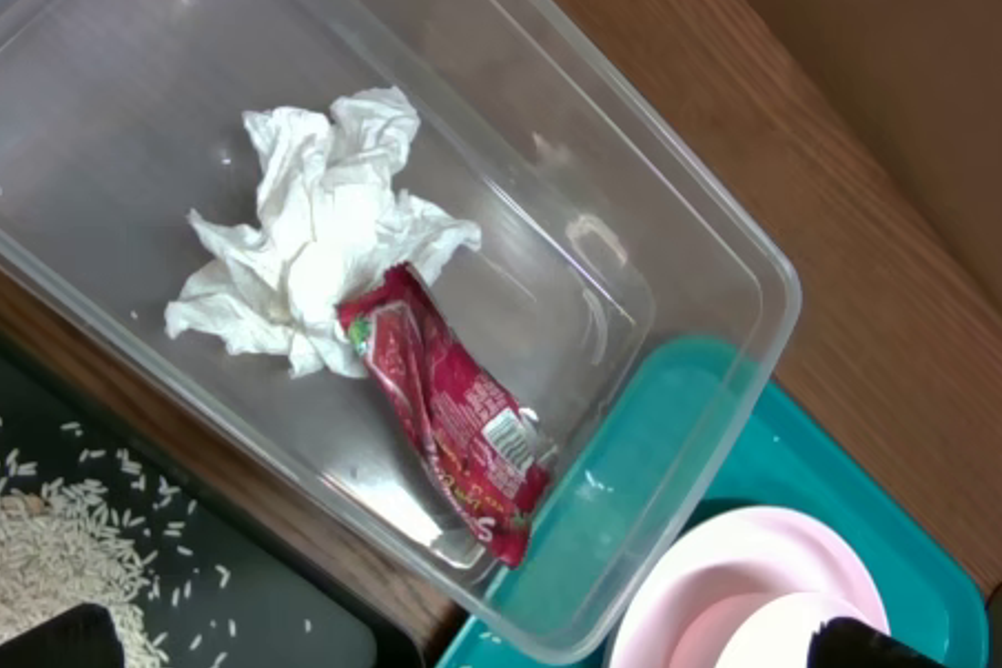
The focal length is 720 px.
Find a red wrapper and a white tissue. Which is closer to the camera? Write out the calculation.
Red wrapper: pixel (468, 429), depth ~ 31.7 cm
White tissue: pixel (344, 231), depth ~ 27.7 cm
Comparison: 27.7 < 31.7
Closer: white tissue
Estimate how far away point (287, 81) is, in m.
0.325
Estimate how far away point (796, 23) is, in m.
0.425
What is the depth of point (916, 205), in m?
0.467
